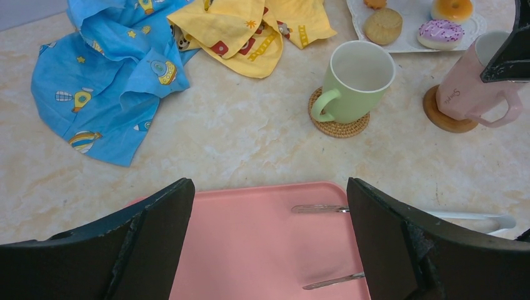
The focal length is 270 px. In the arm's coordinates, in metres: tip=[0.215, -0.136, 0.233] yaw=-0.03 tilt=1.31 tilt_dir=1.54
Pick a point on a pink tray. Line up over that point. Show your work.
Pink tray: at (260, 250)
Where the gripper would land: (267, 238)
Offset right in the picture: about -0.010 m
Offset up in the picture: about -0.014 m
Picture right, in the arm's axes = (cos(yaw), sin(yaw)) = (cos(-0.03), sin(-0.03)) = (1.000, -0.030)
Picture up, in the arm's axes = (-sin(yaw), cos(yaw)) = (0.030, 1.000)
Move = offset right * picture right + offset up * picture up = -0.010 * (1.000, -0.030) + (-0.014) * (0.030, 1.000) = (-0.010, -0.014) m
Target = tip + move = (0.215, -0.136) + (-0.010, -0.014) = (0.205, -0.150) m
Distance to move = sqrt((-0.010)^2 + (-0.014)^2) = 0.017 m
Lined up before the move (within 0.02 m)? 0.017 < 0.02, so yes
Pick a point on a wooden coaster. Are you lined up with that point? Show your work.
Wooden coaster: at (335, 129)
Where the gripper would land: (267, 238)
Offset right in the picture: about 0.102 m
Offset up in the picture: about 0.159 m
Picture right, in the arm's axes = (cos(yaw), sin(yaw)) = (cos(-0.03), sin(-0.03)) = (1.000, -0.030)
Picture up, in the arm's axes = (-sin(yaw), cos(yaw)) = (0.030, 1.000)
Move = offset right * picture right + offset up * picture up = 0.102 * (1.000, -0.030) + 0.159 * (0.030, 1.000) = (0.107, 0.156) m
Target = tip + move = (0.215, -0.136) + (0.107, 0.156) = (0.322, 0.020) m
Distance to move = sqrt(0.107^2 + 0.156^2) = 0.189 m
Lined up (within 0.02 m)? 0.189 >= 0.02, so no
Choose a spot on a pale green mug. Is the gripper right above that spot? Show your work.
Pale green mug: at (361, 68)
Where the gripper would land: (267, 238)
Offset right in the picture: about 0.128 m
Offset up in the picture: about 0.219 m
Picture right, in the arm's axes = (cos(yaw), sin(yaw)) = (cos(-0.03), sin(-0.03)) = (1.000, -0.030)
Picture up, in the arm's axes = (-sin(yaw), cos(yaw)) = (0.030, 1.000)
Move = offset right * picture right + offset up * picture up = 0.128 * (1.000, -0.030) + 0.219 * (0.030, 1.000) = (0.135, 0.215) m
Target = tip + move = (0.215, -0.136) + (0.135, 0.215) = (0.350, 0.079) m
Distance to move = sqrt(0.135^2 + 0.215^2) = 0.254 m
Lined up (within 0.02 m)? 0.254 >= 0.02, so no
